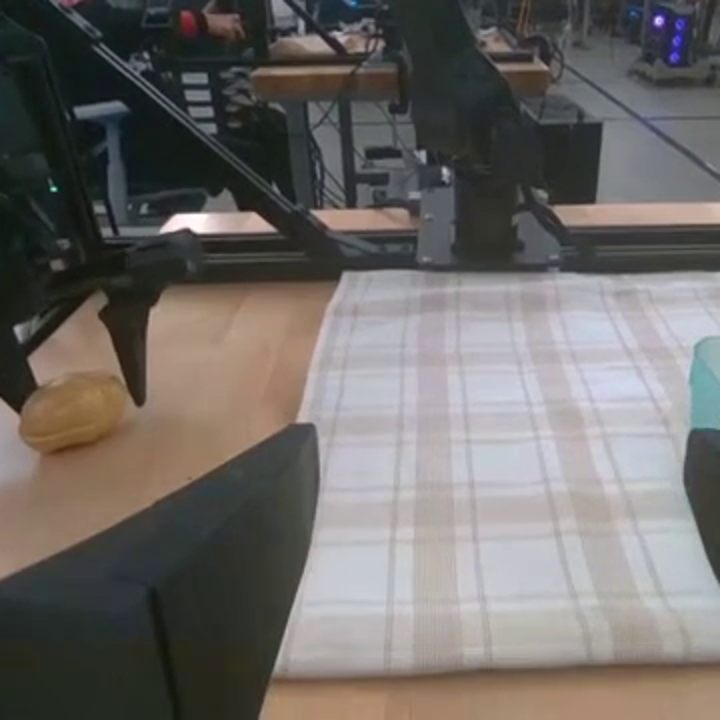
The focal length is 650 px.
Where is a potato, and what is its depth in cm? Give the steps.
Position in the image: (73, 411)
Edges: (65, 377), (81, 445)
Size in pixels = √((81 − 65)² + (445 − 377)²) = 70 px
Real size ≈ 4.2 cm
Depth = focal length × real size / size in pixels = 650 × 4.2 / 70 = 39.0 cm
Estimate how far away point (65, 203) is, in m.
0.350
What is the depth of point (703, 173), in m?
3.452
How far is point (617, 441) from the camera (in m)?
0.375
